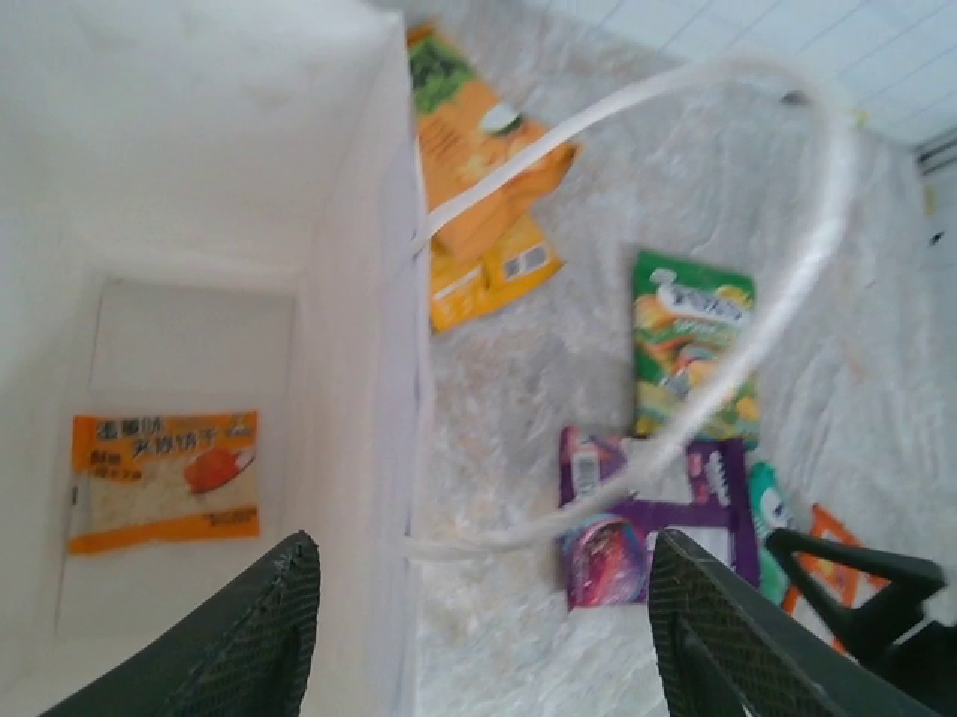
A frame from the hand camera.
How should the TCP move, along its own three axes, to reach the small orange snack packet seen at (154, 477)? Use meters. left: 0.188, then down: 0.141, then forward: 0.197
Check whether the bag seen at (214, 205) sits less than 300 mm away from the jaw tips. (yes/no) yes
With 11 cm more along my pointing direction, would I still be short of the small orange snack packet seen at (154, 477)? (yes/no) yes
